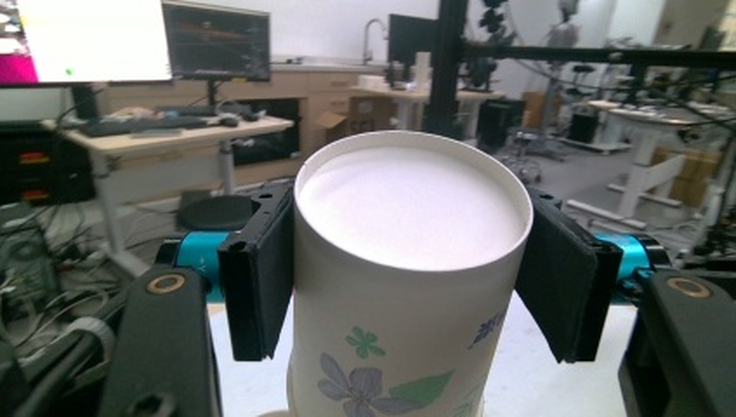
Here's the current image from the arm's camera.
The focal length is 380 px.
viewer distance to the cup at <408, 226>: 3.1 in
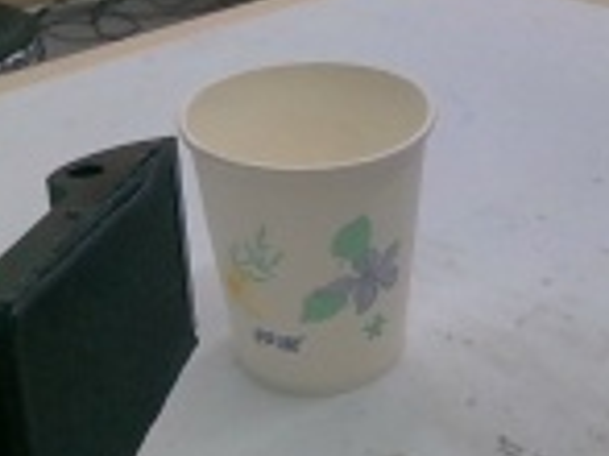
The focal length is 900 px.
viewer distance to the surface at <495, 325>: 11.5 in
